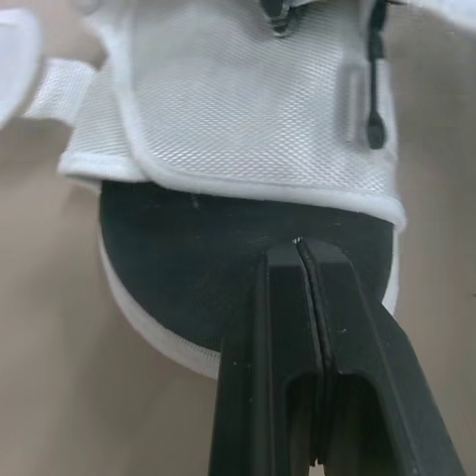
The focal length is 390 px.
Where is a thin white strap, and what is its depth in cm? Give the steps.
Position in the image: (66, 78)
Edge pixels: (49, 118), (73, 60)
Size in pixels = sqrt((73 - 49)**2 + (118 - 60)**2) = 63 px
True size ~ 2.3 cm
Distance = focal length * true size / size in pixels = 390 * 2.3 / 63 = 14.2 cm
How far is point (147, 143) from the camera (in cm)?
10.3
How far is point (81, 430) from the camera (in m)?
0.099
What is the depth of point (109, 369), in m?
0.105
